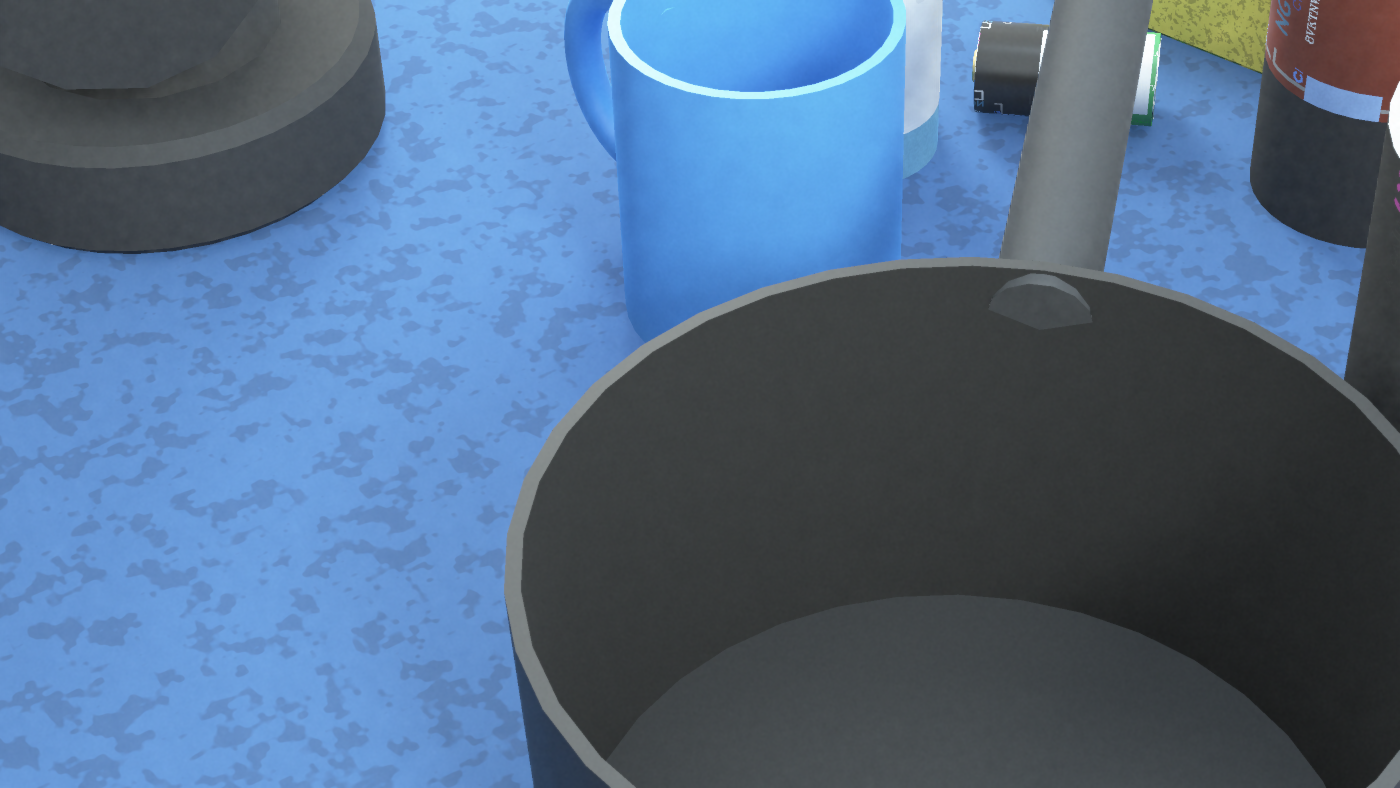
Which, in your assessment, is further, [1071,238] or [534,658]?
[1071,238]

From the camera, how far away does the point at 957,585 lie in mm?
575

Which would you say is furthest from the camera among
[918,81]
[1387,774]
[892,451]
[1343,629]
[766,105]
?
[918,81]

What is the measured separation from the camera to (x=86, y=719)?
0.561 m

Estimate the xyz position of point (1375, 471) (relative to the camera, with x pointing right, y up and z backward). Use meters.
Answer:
(0.127, -0.015, -0.482)

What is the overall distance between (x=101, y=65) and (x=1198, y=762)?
12.98 inches

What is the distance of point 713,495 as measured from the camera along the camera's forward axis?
537 mm

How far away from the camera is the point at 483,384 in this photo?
25.39 inches

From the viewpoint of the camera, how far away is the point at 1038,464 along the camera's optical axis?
549 mm

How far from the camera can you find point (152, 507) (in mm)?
614

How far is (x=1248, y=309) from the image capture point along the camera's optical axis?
25.90 inches

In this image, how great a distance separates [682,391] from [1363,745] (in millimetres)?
152

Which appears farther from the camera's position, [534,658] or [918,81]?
[918,81]

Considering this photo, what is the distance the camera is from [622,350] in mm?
653

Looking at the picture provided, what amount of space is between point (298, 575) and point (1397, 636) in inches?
9.86

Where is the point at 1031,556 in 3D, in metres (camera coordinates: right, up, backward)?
(0.073, -0.036, -0.566)

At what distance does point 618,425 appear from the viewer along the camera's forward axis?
502mm

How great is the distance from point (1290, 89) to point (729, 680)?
0.747 feet

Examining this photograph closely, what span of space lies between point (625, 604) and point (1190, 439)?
0.397ft

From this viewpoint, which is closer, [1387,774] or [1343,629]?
[1387,774]

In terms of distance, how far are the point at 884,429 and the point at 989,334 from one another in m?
0.033

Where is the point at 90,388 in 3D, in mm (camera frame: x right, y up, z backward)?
(-154, 1, -649)

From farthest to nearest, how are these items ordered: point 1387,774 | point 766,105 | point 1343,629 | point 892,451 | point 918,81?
point 918,81 > point 766,105 > point 892,451 > point 1343,629 > point 1387,774
